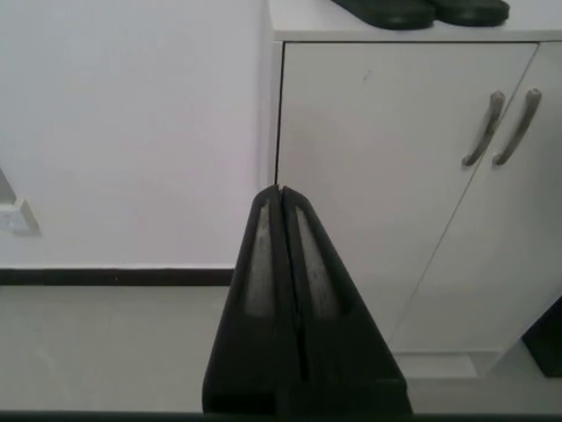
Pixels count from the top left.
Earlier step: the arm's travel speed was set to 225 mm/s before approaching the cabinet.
1. Quick sanity check: the white cabinet seen at x=379, y=176 more than 300 millimeters out from the camera?
Yep.
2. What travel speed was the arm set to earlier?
The arm's travel speed was set to 225 mm/s.
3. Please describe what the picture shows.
A black gripper with grey pads is held in front of a white two-door cabinet, with dark objects on top of the cabinet, a white wall with a black skirting strip to the left, and a pale floor below.
4. Under 1000 millimeters from the camera, the surface at x=331, y=79?
Yep.
5. quick check: the surface at x=25, y=307 or the surface at x=518, y=89 closer to cam?
That's the surface at x=518, y=89.
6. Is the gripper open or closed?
The gripper looks closed, with its fingertips together.
7. depth of the surface at x=316, y=134
The surface at x=316, y=134 sits about 462 millimeters away.
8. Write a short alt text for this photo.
A dark gripper points toward a white cabinet with metal handles beside a plain white wall.
